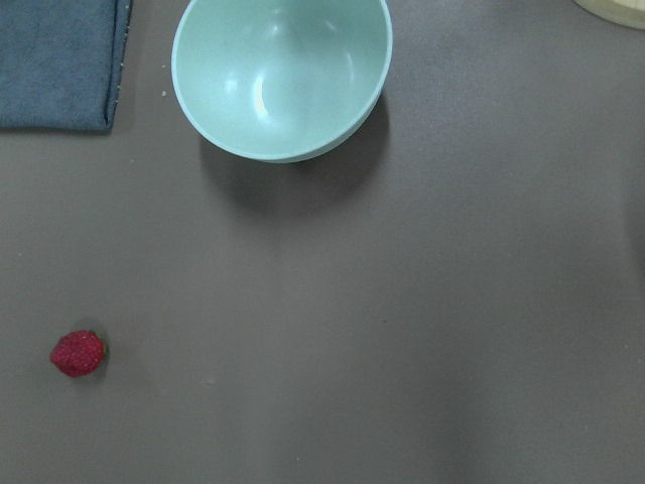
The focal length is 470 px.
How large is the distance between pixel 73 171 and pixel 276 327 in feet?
0.659

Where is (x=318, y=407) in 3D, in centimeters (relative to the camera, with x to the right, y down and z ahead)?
(-0.3, 10.8, 30.1)

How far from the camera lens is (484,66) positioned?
30.7 centimetres

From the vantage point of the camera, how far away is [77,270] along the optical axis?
0.347 m

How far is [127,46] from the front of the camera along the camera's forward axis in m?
0.362

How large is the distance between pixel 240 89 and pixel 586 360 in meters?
0.279

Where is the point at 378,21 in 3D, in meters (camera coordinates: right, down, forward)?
(0.032, -0.127, 0.271)

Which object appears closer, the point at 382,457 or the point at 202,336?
the point at 382,457

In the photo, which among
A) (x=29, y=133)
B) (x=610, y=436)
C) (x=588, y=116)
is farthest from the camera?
(x=29, y=133)

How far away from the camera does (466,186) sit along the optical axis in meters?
0.300

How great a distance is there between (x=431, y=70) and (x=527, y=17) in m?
0.069

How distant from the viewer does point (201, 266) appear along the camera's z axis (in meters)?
0.328

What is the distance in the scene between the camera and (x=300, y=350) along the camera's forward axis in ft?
1.008

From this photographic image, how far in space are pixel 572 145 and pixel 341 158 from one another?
14.6 cm

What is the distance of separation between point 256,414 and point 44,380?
0.537ft

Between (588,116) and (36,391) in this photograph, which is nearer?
(588,116)

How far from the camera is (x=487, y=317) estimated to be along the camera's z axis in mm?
288

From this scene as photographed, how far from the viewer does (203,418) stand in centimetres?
31.4

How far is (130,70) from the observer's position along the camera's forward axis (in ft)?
1.178

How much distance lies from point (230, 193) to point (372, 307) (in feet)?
0.418

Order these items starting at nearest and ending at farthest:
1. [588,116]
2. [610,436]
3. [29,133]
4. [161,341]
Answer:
1. [610,436]
2. [588,116]
3. [161,341]
4. [29,133]

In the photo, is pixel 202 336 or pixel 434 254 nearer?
pixel 434 254

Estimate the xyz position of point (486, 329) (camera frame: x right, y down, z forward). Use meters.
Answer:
(0.100, 0.055, 0.287)
